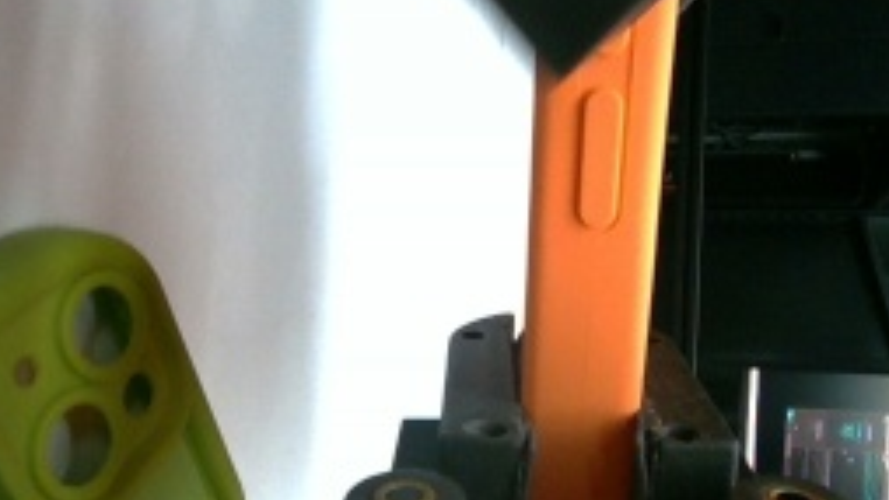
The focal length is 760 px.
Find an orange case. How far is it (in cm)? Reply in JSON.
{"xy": [600, 106], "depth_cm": 7.4}
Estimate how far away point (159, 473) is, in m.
0.128
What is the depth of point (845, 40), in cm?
127.9
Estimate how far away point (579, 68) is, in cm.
7.4
